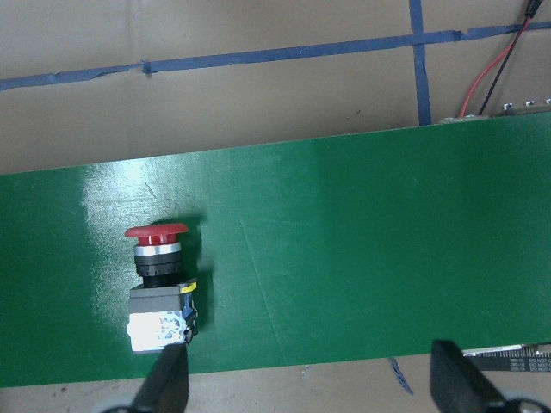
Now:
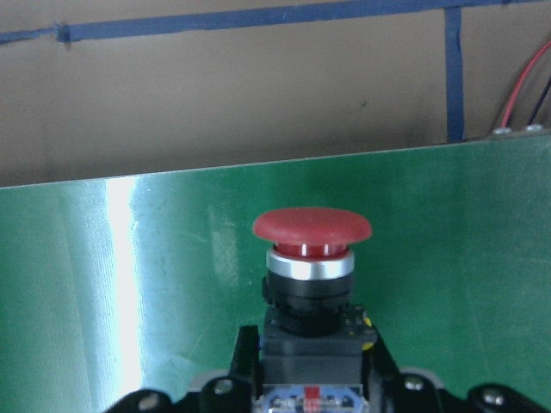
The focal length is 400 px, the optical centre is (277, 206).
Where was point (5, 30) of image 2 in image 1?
[105, 65]
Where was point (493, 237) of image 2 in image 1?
[445, 187]
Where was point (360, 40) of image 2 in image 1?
[354, 67]
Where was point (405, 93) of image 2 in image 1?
[388, 103]
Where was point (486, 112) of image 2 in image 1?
[447, 115]
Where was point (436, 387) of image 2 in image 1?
on the gripper
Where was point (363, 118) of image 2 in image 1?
[358, 121]
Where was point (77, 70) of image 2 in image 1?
[155, 92]
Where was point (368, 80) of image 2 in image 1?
[361, 95]
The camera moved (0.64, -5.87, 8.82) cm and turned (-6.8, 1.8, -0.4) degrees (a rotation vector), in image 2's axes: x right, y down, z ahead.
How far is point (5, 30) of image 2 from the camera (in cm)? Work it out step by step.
Same point in image 1: (105, 65)
Lens distortion: small
Without the rotation = (105, 65) rotated by (6.8, -1.8, 0.4) degrees = (82, 5)
Parallax in x = 82 - 5 = 77 px
Pixels from centre = 82 - 277 = -195 px
Depth = (focal length × move right - pixels from centre × move ahead) / parallax = (400 × 0.64 - (-195) × 8.82) / 77 = (256 - (-1719.9)) / 77 = 1975.9 / 77 = 25.7 cm
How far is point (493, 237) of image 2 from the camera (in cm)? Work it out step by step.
Same point in image 1: (445, 187)
Lens distortion: small
Without the rotation = (445, 187) rotated by (6.8, -1.8, 0.4) degrees = (433, 141)
Parallax in y = 141 - 237 = -96 px
Pixels from centre = 141 - 206 = -65 px
Depth = (focal length × move down - pixels from centre × move ahead) / parallax = (400 × (-5.87) - (-65) × 8.82) / (-96) = (-2348 - (-573.3)) / (-96) = -1774.7 / (-96) = 18.5 cm
